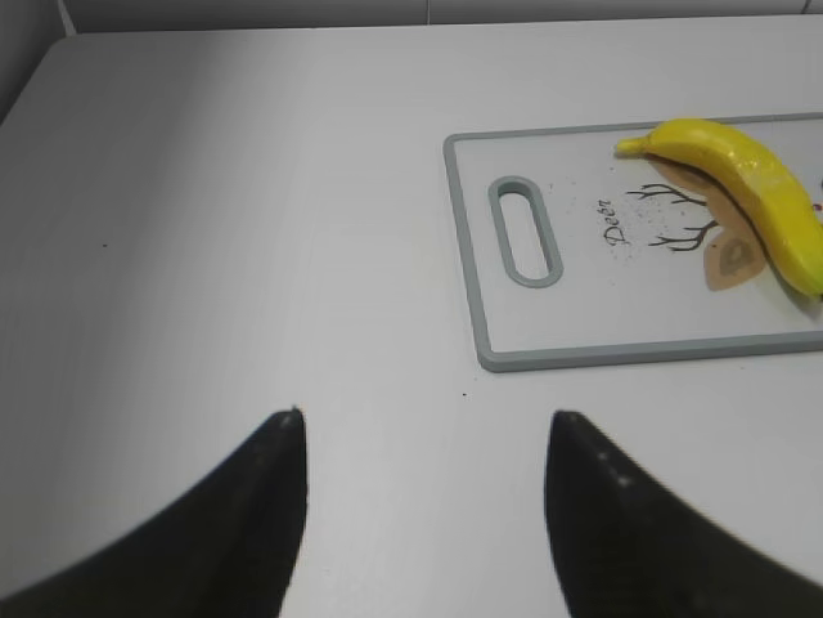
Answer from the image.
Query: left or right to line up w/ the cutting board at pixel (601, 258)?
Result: right
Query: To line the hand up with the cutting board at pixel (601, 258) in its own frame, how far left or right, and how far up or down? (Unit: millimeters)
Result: 126 right and 60 down
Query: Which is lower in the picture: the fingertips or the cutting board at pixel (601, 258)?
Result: the fingertips
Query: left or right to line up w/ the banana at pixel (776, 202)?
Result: right
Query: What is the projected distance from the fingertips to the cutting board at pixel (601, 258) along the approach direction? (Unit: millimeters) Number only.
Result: 320
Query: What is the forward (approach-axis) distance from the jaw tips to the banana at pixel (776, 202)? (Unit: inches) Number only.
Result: 12.8
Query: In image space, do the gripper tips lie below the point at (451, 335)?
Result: yes
